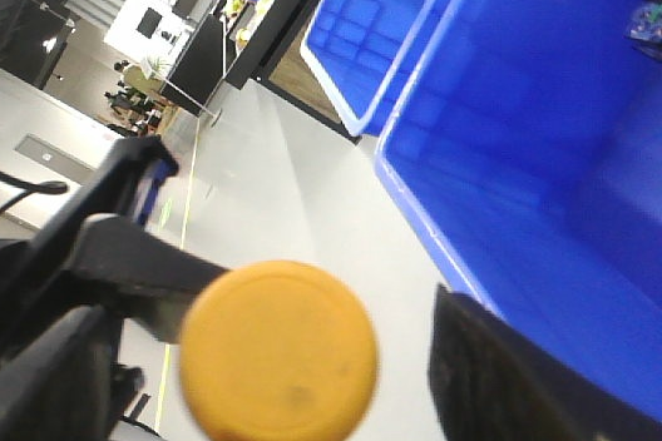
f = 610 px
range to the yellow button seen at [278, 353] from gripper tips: 0.3 centimetres.
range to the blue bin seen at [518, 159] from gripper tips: 40.4 centimetres.
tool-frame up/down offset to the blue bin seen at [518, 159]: 8.2 centimetres down.
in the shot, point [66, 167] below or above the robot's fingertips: Above.
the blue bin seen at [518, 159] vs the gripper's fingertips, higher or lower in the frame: Higher.
